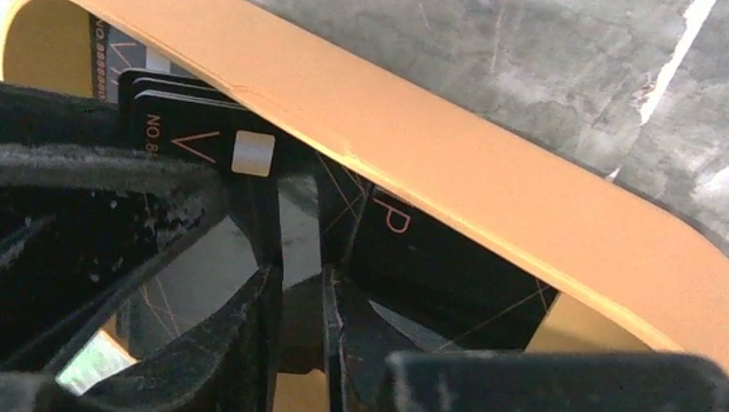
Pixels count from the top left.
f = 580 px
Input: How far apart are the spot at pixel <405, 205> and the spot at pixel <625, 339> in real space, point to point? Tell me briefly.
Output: Going straight from the spot at pixel <405, 205> to the spot at pixel <625, 339> covers 5.3 centimetres.
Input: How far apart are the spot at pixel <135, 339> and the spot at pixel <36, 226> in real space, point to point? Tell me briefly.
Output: Going straight from the spot at pixel <135, 339> to the spot at pixel <36, 226> covers 8.0 centimetres.
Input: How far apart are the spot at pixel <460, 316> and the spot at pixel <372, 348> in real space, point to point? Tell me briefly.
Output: Going straight from the spot at pixel <460, 316> to the spot at pixel <372, 348> covers 5.4 centimetres.
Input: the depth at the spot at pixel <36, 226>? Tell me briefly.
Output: The spot at pixel <36, 226> lies at roughly 9.6 centimetres from the camera.
